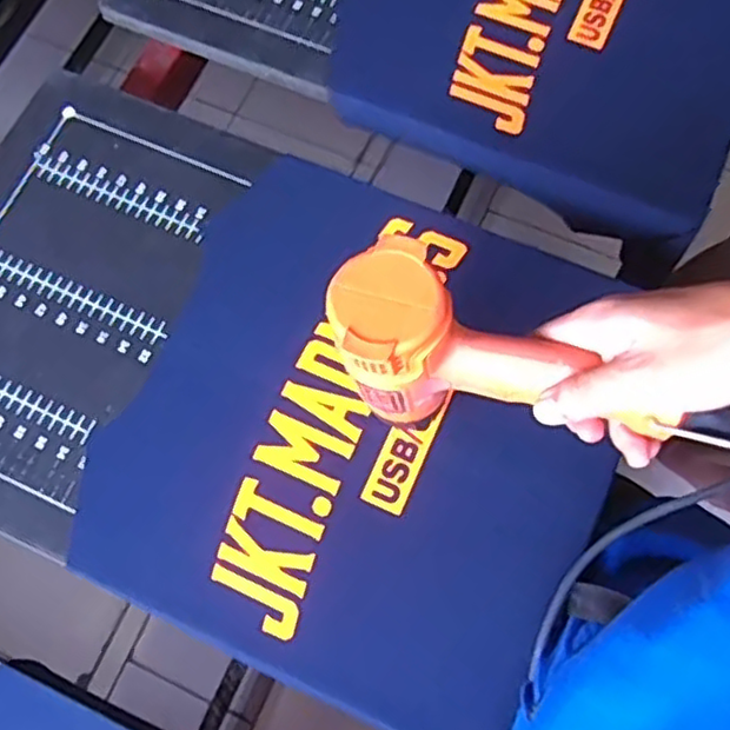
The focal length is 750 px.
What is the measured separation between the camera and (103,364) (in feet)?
2.003

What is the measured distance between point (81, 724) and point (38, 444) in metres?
0.216

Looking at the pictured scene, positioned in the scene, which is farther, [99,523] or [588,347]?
[99,523]

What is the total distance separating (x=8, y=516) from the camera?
0.560 meters

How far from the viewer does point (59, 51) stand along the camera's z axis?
1.774m

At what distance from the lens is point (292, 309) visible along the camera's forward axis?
63.2 cm

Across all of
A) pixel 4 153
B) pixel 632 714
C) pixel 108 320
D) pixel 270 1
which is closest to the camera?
pixel 632 714

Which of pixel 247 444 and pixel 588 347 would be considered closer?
pixel 588 347

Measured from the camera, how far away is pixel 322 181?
66.8 cm

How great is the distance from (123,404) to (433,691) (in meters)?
0.328

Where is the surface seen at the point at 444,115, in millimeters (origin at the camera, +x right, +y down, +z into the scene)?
(70, -229, 720)

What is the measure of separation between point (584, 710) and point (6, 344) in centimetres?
50.8

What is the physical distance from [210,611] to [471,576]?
198 millimetres

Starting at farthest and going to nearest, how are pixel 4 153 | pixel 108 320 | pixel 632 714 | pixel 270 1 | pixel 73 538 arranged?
1. pixel 270 1
2. pixel 4 153
3. pixel 108 320
4. pixel 73 538
5. pixel 632 714

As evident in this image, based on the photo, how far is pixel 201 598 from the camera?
546 mm

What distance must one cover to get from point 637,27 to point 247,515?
1.990 feet

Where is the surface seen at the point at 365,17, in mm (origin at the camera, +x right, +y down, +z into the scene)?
(-3, -338, 759)

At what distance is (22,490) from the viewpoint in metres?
0.569

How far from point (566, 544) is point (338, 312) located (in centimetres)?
28.1

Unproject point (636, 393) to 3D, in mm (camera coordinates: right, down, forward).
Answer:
(127, 15, 368)

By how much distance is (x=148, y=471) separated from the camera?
1.905 feet

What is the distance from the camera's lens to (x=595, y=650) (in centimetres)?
38.8

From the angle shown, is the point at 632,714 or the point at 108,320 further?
the point at 108,320
